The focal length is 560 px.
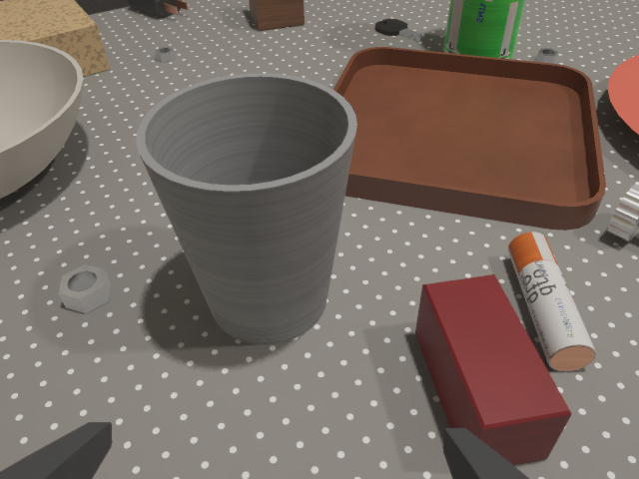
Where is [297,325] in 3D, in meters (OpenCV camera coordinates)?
(-0.009, 0.036, 0.235)

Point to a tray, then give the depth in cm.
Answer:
(474, 136), 35.0 cm

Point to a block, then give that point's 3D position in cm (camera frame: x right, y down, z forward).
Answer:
(489, 369), at (5.8, 4.4, 19.0)

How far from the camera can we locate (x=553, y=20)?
1.596ft

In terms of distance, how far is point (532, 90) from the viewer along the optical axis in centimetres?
39.1

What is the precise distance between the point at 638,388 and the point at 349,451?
117 millimetres

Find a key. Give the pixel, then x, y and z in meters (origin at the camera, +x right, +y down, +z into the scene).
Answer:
(396, 29), at (0.065, -0.177, 0.470)

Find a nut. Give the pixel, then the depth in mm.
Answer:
(82, 281), 264 mm

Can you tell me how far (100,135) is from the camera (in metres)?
0.366

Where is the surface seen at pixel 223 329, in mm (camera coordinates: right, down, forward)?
(-42, 40, 246)

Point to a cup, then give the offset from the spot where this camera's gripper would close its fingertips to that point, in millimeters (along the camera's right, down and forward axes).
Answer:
(256, 228), offset (-9, -59, 26)

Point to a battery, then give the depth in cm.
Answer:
(550, 303), 23.1 cm

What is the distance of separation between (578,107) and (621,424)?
0.770 feet

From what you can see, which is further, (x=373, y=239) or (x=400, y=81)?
(x=400, y=81)

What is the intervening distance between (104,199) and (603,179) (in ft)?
0.893

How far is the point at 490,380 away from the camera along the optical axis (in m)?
0.187

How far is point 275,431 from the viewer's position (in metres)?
0.211

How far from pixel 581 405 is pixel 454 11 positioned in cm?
29.7

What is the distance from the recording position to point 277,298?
215 mm

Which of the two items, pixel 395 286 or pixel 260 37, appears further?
pixel 260 37

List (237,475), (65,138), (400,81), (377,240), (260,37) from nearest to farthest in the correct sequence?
1. (237,475)
2. (377,240)
3. (65,138)
4. (400,81)
5. (260,37)

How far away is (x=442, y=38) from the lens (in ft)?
1.523

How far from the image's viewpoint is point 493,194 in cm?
28.7
